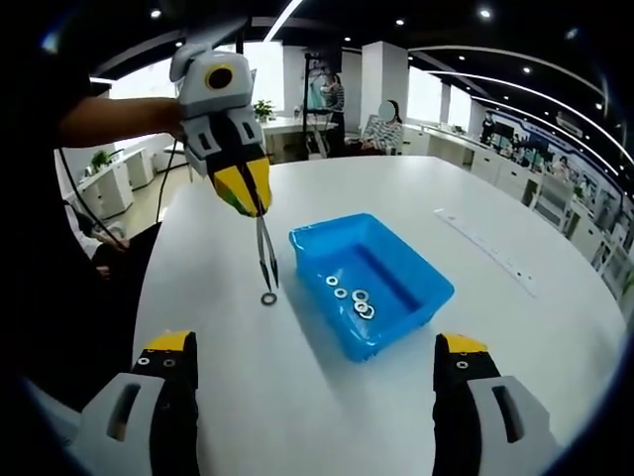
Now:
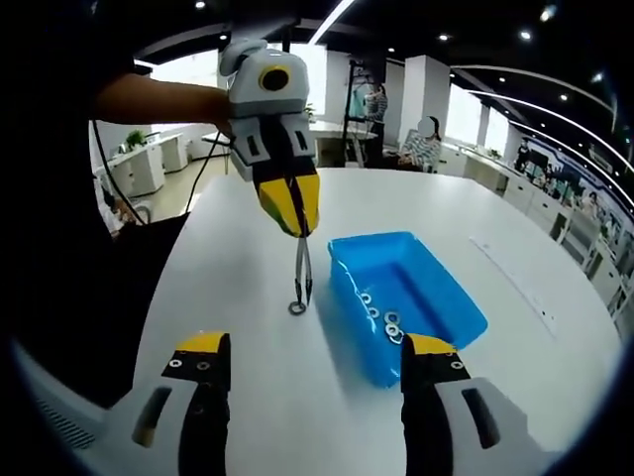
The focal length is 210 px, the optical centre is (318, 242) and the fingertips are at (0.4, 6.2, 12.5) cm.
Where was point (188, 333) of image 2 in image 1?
[156, 333]
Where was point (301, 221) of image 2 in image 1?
[256, 201]
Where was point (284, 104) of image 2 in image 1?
[230, 100]
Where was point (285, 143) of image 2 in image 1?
[234, 134]
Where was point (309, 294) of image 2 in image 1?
[277, 276]
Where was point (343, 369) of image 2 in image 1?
[318, 351]
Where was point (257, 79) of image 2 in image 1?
[203, 80]
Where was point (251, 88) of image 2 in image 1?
[198, 89]
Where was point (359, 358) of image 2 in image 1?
[333, 338]
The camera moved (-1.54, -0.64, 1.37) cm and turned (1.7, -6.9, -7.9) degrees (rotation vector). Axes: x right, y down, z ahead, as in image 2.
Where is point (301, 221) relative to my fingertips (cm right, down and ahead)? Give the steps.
Match in image 1: (256, 201)
Lens distortion: too large to triangulate
Depth ≈ 16.0 cm
Right of the camera = (x - centre x) · depth / focal length = (301 - 318) · 16.0 / 210 = -1.3 cm
Down from the camera = (y - centre y) · depth / focal length = (221 - 242) · 16.0 / 210 = -1.6 cm
From the fingertips = (right, down, depth) - fingertips = (-1.3, -1.6, 16.0) - (0.4, 6.2, 12.5) = (-1.7, -7.8, 3.5) cm
Between the fingers? no
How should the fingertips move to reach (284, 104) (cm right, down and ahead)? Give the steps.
Match in image 1: (230, 100)
Lens distortion: too large to triangulate
Depth ≈ 16.7 cm
Right of the camera ≈ -3.2 cm
Down from the camera ≈ -13.1 cm
From the fingertips = (right, down, depth) - fingertips = (-3.2, -13.1, 16.7) - (0.4, 6.2, 12.5) = (-3.6, -19.3, 4.2) cm
Between the fingers? no
